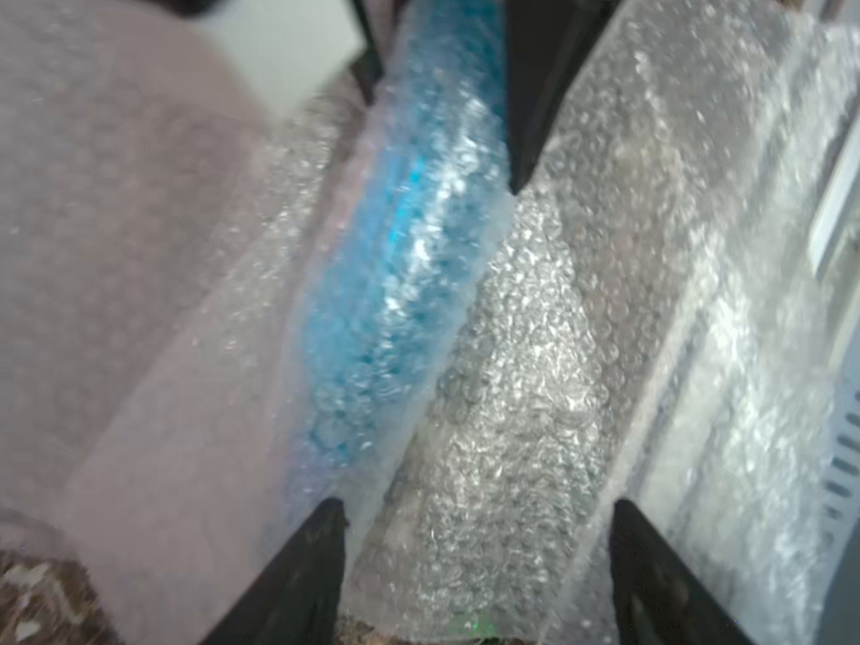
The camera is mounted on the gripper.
Q1. Along the approach direction, how far is the bubble wrap at (635, 377) past the fingertips in inches?
A1. 4 in

Q2. Tell me the sideways distance I'd have to cover to line up with the bubble wrap at (635, 377).
[A] left 3 in [B] right 3 in
A2. [B]

